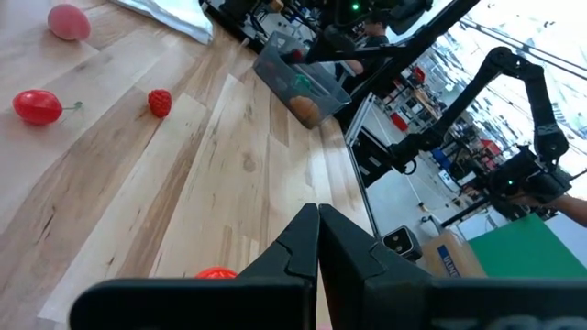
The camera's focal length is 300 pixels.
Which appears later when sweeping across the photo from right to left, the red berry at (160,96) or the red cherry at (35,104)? The red cherry.
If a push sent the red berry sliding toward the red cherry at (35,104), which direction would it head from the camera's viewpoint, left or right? Left.
